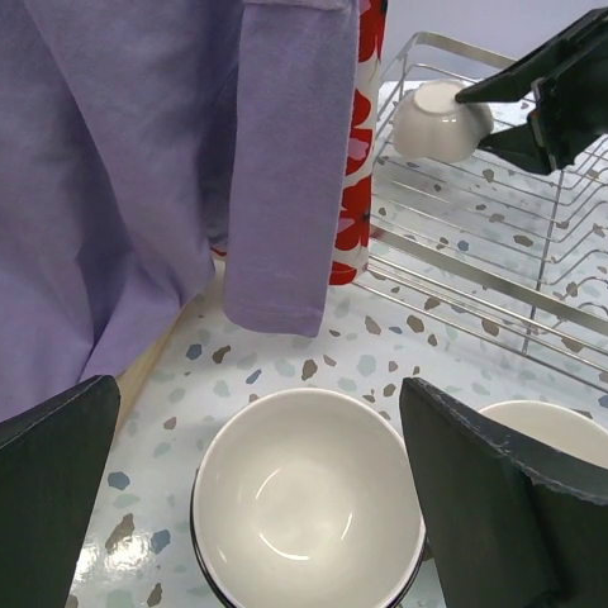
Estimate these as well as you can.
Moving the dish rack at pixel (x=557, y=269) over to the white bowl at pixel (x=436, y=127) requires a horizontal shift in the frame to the left.
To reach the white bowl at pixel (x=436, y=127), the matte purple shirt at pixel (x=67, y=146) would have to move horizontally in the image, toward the right.
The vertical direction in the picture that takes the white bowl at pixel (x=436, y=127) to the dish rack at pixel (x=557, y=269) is down.
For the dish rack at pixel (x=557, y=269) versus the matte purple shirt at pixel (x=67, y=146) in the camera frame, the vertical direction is down.
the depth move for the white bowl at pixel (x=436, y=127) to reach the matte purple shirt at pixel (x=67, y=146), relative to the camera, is closer
